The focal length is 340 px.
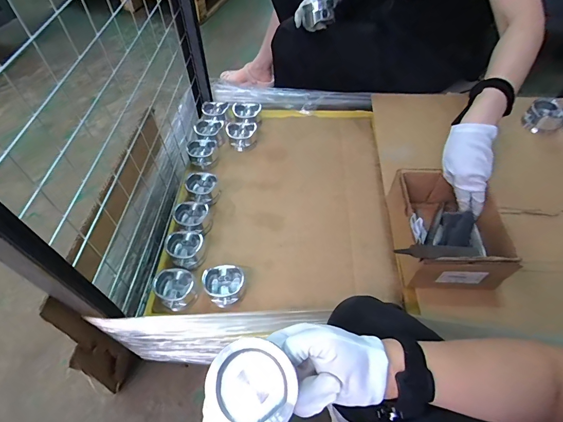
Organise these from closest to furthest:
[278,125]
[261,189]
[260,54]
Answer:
[261,189], [278,125], [260,54]

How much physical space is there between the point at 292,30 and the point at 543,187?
26.36 inches

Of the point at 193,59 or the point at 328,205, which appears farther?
the point at 193,59

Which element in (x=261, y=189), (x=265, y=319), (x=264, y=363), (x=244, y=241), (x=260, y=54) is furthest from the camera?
(x=260, y=54)

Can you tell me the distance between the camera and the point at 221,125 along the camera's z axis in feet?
2.948

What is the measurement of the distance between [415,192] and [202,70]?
615 mm

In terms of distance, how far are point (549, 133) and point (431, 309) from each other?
1.927ft

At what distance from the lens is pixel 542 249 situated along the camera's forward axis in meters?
0.670

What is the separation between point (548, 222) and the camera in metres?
0.712

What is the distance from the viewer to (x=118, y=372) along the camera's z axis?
0.758 metres

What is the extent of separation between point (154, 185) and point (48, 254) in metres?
0.343

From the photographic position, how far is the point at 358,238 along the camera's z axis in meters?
0.723

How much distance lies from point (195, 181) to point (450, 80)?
71.1 cm

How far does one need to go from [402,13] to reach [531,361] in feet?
2.744

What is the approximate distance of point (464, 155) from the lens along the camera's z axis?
0.601m

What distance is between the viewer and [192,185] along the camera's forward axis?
0.789 m

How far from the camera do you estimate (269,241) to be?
719 mm

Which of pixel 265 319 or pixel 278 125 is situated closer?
pixel 265 319

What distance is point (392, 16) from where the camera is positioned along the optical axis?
3.002 feet

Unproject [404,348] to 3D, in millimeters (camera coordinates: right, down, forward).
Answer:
(118, 134, 344)

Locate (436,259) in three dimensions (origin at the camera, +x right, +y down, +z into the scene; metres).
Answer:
(0.232, 0.074, 0.539)

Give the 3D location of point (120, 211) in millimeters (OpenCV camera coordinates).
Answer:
(-277, 1, 570)

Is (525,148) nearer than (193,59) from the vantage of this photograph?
Yes
